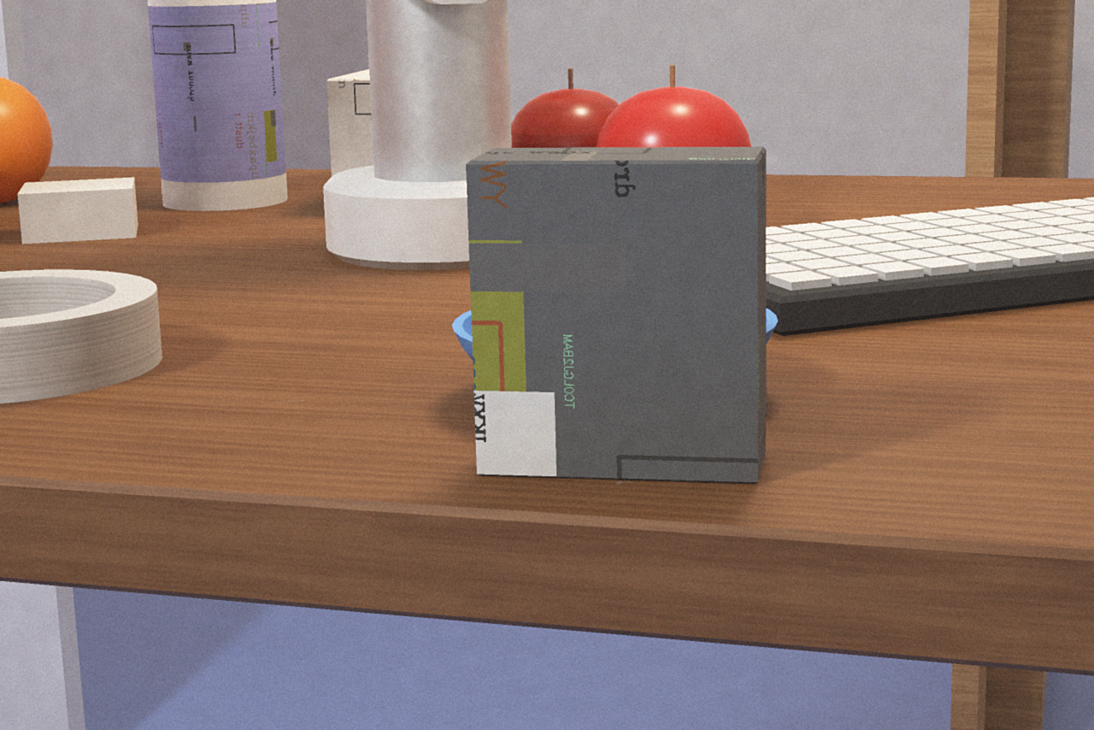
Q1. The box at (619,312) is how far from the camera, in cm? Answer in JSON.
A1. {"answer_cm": 45.7}

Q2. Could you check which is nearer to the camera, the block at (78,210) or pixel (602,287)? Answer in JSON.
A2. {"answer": "pixel (602,287)"}

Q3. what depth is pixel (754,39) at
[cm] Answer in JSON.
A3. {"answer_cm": 316.9}

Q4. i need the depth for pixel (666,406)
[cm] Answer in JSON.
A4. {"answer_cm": 46.0}

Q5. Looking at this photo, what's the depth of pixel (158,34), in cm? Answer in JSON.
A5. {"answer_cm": 95.3}

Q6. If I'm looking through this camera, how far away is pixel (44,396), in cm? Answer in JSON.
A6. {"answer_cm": 56.8}

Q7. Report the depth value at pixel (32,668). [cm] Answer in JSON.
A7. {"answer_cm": 233.7}

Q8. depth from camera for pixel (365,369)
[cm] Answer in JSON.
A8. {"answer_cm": 59.6}

